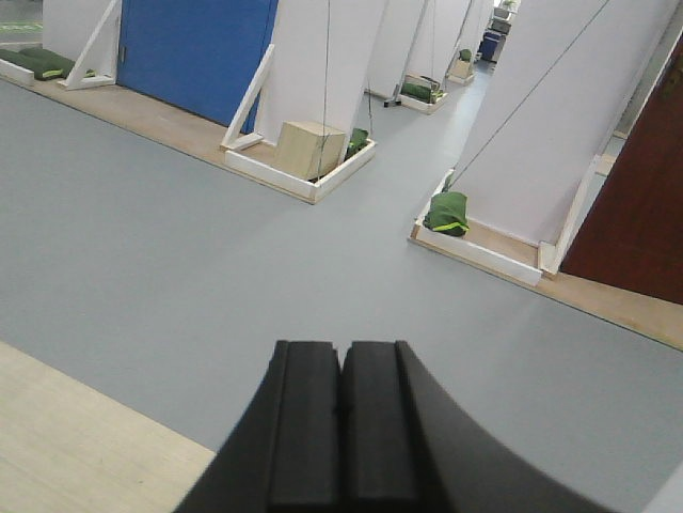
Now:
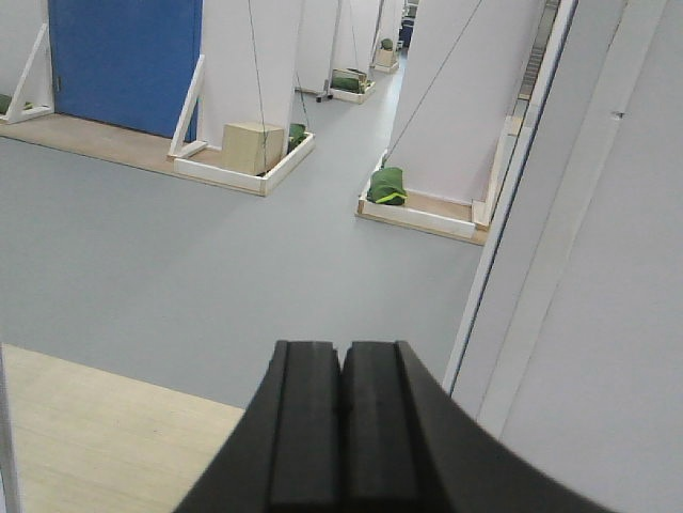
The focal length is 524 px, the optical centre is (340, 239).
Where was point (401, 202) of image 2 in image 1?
[461, 234]
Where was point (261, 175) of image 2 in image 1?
[313, 181]
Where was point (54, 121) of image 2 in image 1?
[113, 93]
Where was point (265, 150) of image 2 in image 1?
[321, 154]
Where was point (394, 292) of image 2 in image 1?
[440, 340]
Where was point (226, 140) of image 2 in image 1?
[282, 139]
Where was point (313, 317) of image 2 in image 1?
hidden
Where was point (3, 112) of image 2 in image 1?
[64, 77]
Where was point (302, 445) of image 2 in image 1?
on the gripper
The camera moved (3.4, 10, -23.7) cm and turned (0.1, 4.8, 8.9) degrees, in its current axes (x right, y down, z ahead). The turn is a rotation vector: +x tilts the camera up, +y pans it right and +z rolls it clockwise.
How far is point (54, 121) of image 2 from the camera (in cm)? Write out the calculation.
Match in image 1: (113, 93)
Lens distortion: small
Without the rotation = (113, 93) rotated by (-0.1, -4.8, -8.9) degrees = (38, 130)
Parallax in x = 38 - 54 = -16 px
Pixels from centre = 38 - 340 = -302 px
Depth = (focal length · move right - pixels from centre · move ahead) / parallax = (524 · 3.4 - (-302) · (-23.7)) / (-16) = (1781.6 - 7157.4) / (-16) = -5375.8 / (-16) = 336.0 cm
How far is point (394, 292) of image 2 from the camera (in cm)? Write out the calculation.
Match in image 1: (440, 340)
Lens distortion: small
Without the rotation = (440, 340) rotated by (-0.1, -4.8, -8.9) degrees = (410, 326)
Parallax in y = 326 - 292 = 34 px
Pixels from centre = 326 - 239 = 87 px
Depth = (focal length · move down - pixels from centre · move ahead) / parallax = (524 · 10 - 87 · (-23.7)) / 34 = (5240 - (-2061.9)) / 34 = 7301.9 / 34 = 214.8 cm
